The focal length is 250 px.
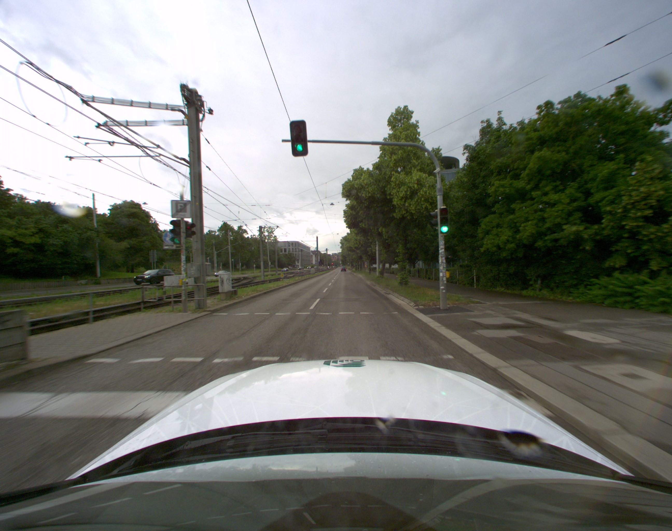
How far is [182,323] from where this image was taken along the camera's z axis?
23.0ft

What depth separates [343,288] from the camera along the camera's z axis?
17461mm

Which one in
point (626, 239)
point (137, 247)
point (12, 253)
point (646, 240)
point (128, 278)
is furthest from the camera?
point (137, 247)

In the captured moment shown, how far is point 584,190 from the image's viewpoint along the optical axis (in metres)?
9.04

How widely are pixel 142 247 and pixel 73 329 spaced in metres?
46.2

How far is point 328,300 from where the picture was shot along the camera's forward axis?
37.3 feet

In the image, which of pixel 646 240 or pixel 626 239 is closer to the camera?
pixel 646 240

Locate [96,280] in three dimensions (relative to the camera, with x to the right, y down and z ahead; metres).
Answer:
(-28.01, 1.86, 28.83)

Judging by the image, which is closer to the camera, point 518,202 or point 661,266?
point 661,266

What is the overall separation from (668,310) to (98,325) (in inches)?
569

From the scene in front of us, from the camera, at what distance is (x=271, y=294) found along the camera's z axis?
14.3 meters

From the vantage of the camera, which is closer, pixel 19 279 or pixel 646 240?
pixel 646 240

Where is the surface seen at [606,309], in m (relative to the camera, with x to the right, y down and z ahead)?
(7.30, 1.24, 6.89)

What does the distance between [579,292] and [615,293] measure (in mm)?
1373

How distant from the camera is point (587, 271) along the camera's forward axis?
887 cm

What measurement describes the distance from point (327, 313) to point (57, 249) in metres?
31.8

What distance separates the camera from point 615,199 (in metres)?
7.90

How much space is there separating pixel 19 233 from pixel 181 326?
29.9m

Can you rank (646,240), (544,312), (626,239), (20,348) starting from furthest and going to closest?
(626,239) > (646,240) > (544,312) > (20,348)

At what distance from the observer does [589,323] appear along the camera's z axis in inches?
220

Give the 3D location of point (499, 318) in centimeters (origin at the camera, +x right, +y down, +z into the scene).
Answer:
(413, 139, 655)

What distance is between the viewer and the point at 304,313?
811 centimetres

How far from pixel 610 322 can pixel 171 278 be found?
2647cm
